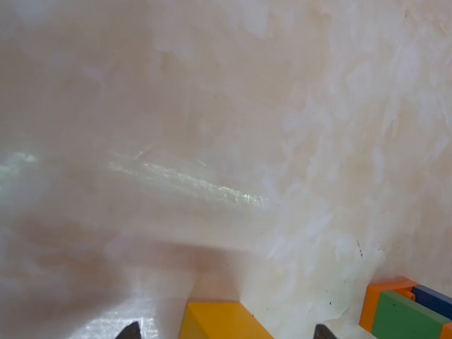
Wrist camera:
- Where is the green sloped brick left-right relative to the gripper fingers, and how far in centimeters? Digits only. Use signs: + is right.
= 12.2
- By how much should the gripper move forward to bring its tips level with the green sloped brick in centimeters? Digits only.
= 5.3
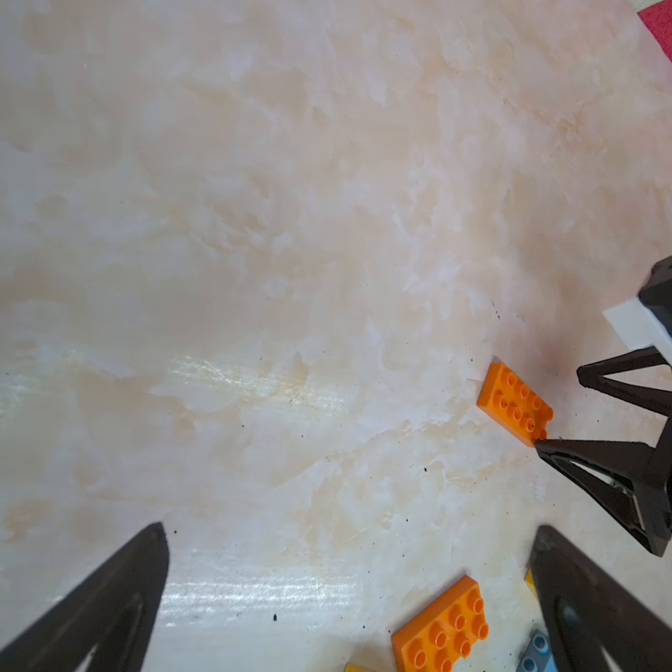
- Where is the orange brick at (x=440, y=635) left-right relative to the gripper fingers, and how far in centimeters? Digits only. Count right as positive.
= 5.3
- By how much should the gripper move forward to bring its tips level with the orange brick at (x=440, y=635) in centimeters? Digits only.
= 5.6
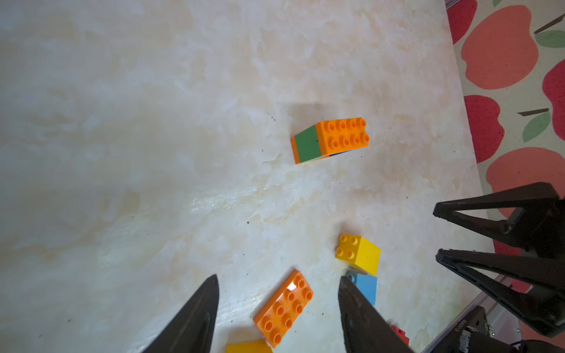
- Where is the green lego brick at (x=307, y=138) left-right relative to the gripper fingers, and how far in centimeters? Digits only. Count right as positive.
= 3.1
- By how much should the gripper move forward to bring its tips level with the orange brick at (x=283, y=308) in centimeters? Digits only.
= 5.6
